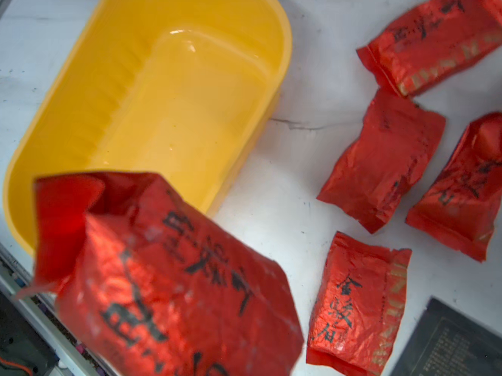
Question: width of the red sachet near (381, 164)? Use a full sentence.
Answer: In reality, the red sachet near (381, 164) is 54 mm wide.

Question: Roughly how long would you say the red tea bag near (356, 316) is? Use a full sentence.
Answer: The span of the red tea bag near (356, 316) along its longest direction is 90 mm.

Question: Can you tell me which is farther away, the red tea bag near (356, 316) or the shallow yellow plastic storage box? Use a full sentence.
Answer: Seen from the camera, of the red tea bag near (356, 316) and the shallow yellow plastic storage box the further one is the shallow yellow plastic storage box.

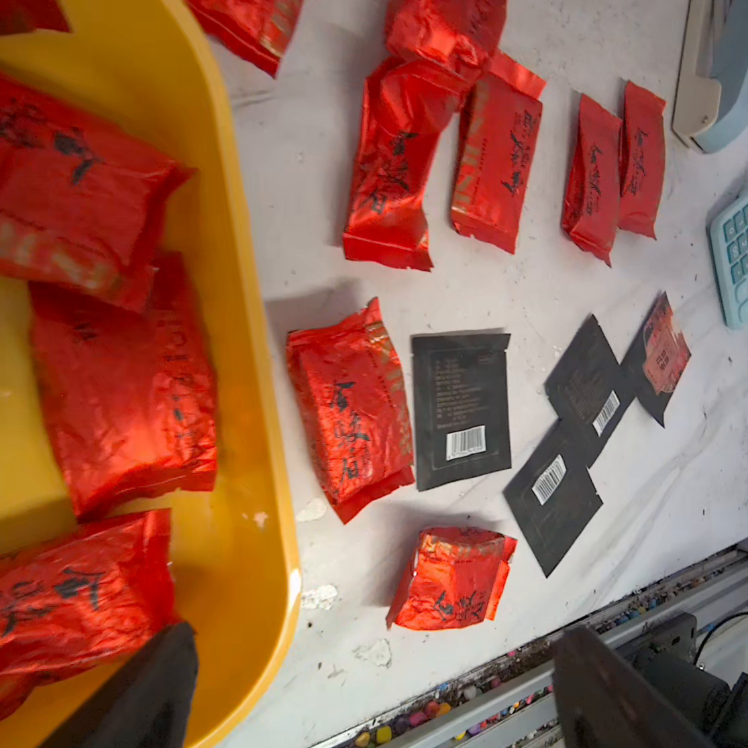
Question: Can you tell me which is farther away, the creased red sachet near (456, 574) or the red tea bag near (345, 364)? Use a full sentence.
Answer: Seen from the camera, of the creased red sachet near (456, 574) and the red tea bag near (345, 364) the further one is the creased red sachet.

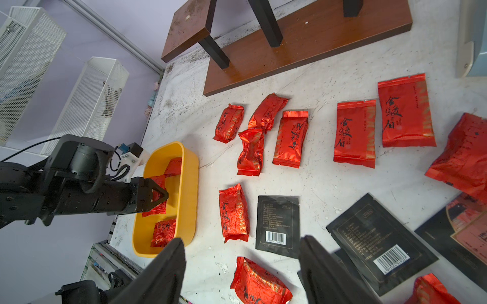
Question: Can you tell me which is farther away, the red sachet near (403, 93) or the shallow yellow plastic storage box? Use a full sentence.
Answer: Seen from the camera, of the red sachet near (403, 93) and the shallow yellow plastic storage box the further one is the shallow yellow plastic storage box.

